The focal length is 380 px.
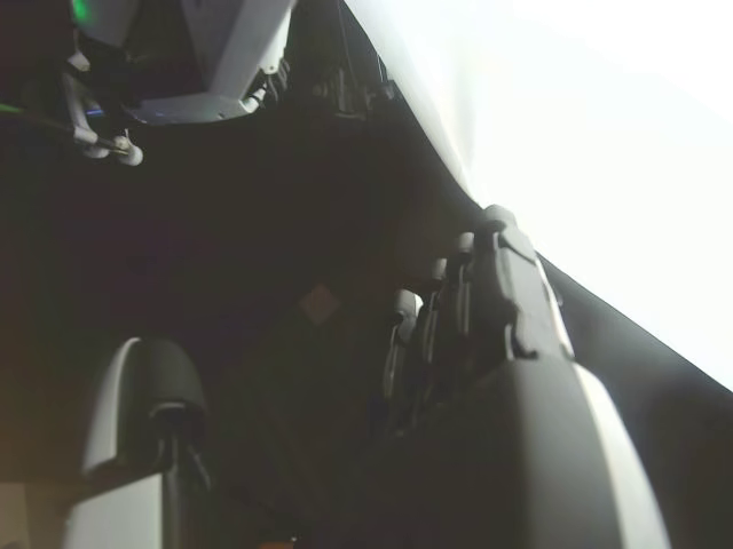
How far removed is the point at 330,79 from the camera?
410 millimetres
